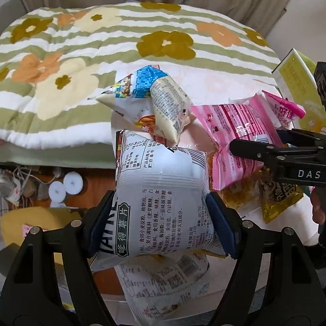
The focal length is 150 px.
**Does the dark yellow packet at <280, 197> or the silver-white chip bag at <160, 190> sit farther from the camera?**
The dark yellow packet

**depth check: pixel <230, 228> vs pixel <80, 146>, which is farther**
Pixel <80, 146>

**Estimate the real-world distance between the silver-white chip bag at <160, 190> and pixel <181, 269>.**
3.9 inches

**Compare pixel <181, 269> with the flowered green-striped quilt at <62, 70>: which one is closer to the camera?**
Pixel <181, 269>

**camera-to-pixel <268, 177> minus camera-to-pixel <119, 147>?**
2.9 inches

**The dark yellow packet at <280, 197> and the flowered green-striped quilt at <62, 70>: distance?**
27.9 inches

